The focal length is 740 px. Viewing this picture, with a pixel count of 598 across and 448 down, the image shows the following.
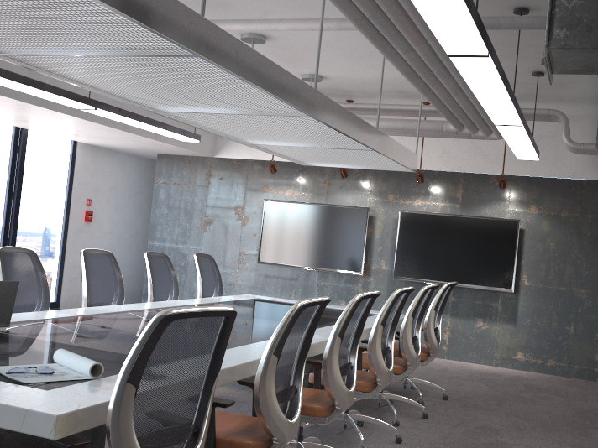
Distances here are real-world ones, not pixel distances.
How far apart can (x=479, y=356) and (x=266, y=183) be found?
12.9 ft

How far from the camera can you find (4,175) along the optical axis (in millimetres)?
10156

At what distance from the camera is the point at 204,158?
37.7 ft

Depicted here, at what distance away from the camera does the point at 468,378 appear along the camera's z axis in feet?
28.2

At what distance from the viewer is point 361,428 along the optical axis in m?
5.83

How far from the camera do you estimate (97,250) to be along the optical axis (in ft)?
21.8

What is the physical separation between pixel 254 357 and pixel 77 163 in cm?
804

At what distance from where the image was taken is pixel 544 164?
9645mm

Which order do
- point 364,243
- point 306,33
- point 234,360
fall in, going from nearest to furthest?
point 234,360, point 306,33, point 364,243

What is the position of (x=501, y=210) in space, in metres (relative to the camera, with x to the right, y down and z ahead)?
(2.69, -0.18, 9.82)

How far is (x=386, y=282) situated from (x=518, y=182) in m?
2.24

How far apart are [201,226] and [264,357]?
812 centimetres

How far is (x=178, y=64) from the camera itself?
13.3 feet

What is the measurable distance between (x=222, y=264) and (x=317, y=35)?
5089mm

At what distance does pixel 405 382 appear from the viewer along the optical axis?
7.25 meters

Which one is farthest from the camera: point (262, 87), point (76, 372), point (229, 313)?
point (262, 87)

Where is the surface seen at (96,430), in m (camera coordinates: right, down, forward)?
(-1.04, 1.06, 3.87)

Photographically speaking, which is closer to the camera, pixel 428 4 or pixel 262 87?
pixel 428 4

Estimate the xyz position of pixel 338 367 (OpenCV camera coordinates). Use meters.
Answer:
(0.24, 0.84, 4.39)

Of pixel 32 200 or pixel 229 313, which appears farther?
pixel 32 200

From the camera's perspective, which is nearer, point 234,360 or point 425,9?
point 425,9

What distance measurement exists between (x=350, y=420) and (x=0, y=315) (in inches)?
99.0

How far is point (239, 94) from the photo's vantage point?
4766 mm
